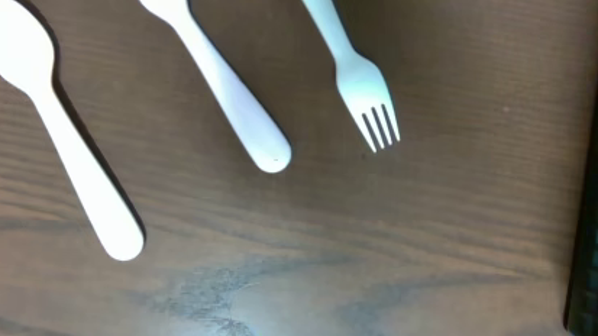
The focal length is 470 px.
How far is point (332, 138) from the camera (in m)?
0.274
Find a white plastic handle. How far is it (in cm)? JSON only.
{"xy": [116, 226], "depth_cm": 26.6}
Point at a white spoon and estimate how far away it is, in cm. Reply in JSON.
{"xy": [16, 41], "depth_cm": 26.2}
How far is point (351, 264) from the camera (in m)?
0.275
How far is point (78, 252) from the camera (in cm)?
26.7
